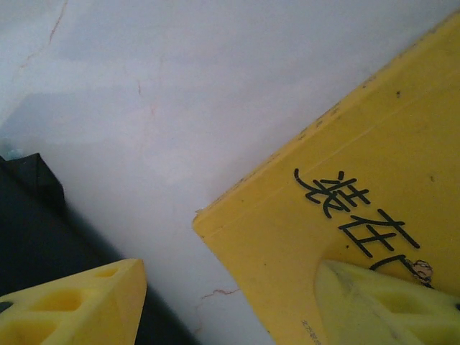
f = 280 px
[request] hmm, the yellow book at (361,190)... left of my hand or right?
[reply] Going by the photo, right.
